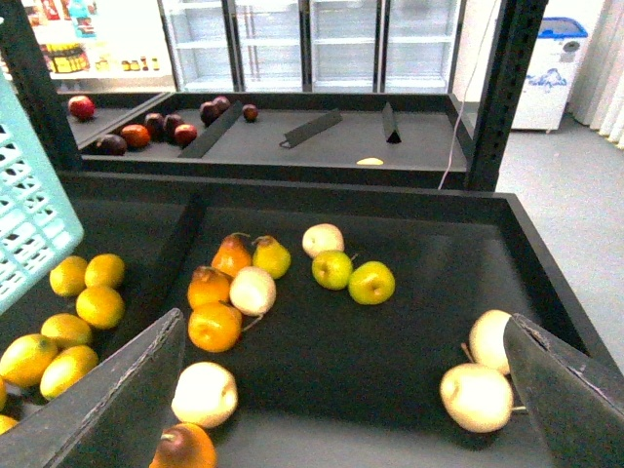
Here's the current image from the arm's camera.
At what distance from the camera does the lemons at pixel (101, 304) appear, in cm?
Approximately 63.3 centimeters.
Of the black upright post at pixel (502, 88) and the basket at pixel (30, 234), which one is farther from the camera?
The black upright post.
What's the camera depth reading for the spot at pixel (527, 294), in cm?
Approximately 69.3 centimeters.
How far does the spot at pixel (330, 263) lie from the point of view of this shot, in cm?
Approximately 69.3 centimeters.
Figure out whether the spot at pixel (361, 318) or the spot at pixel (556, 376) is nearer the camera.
The spot at pixel (556, 376).
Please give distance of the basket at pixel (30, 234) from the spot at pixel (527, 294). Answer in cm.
Approximately 74.0 centimeters.
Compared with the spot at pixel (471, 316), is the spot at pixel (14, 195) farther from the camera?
No.
